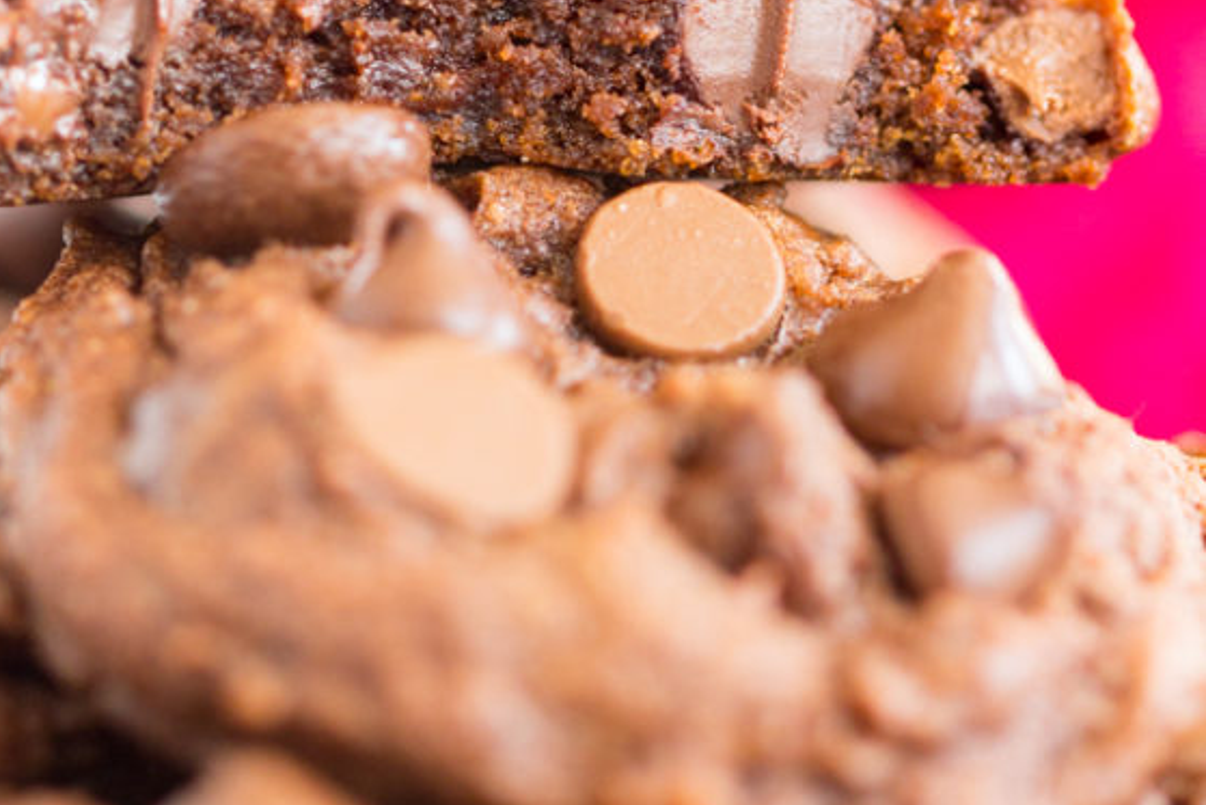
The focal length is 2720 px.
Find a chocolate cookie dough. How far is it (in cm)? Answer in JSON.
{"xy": [471, 37], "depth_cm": 13.1}
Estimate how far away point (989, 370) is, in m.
0.11
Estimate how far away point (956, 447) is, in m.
0.11
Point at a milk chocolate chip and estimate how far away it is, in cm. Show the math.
Pixel: (288, 173)
Endpoints: (160, 212), (428, 134)
Size in pixels = √((428 − 160)² + (212 − 134)²) = 279 px
Actual size ≈ 1.2 cm
Depth = focal length × actual size / size in pixels = 2720 × 1.2 / 279 = 11.7 cm
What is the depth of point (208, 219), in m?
0.12
